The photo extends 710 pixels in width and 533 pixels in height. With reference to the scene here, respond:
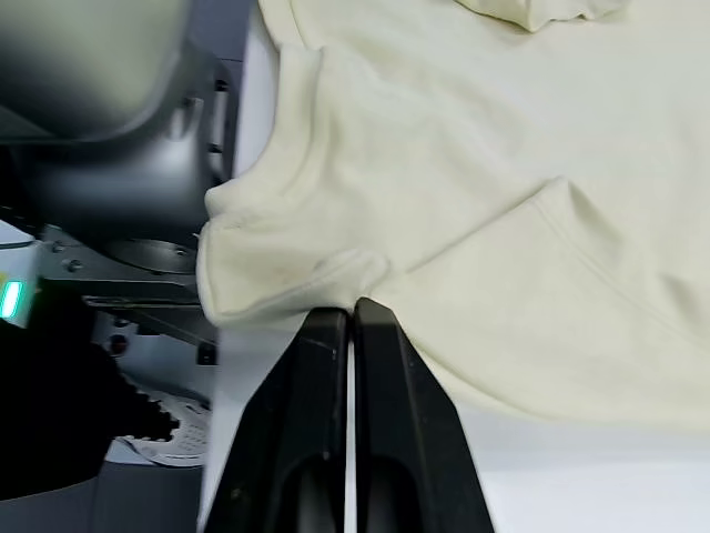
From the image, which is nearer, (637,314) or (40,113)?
(40,113)

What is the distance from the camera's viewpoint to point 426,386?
0.064 metres

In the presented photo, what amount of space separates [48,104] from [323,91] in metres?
0.107

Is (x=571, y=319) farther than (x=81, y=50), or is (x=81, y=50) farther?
(x=571, y=319)

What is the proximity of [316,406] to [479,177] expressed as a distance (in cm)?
14.3

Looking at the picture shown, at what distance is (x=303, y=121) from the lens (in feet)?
0.521

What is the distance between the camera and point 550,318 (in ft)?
0.462

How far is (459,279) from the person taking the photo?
0.134 m

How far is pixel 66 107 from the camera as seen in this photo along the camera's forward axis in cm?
10.1

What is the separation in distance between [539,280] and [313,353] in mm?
118

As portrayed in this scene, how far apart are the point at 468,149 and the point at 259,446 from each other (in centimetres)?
16.4

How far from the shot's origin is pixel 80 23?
9.0 cm

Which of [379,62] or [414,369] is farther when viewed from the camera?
[379,62]

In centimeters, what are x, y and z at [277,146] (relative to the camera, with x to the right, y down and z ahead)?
(-3.4, -6.2, 15.1)

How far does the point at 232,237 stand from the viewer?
120mm

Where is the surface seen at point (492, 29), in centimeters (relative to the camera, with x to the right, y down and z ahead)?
(8.8, -16.4, 21.6)

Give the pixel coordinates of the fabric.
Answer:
[499, 167]

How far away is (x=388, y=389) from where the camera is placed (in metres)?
0.062
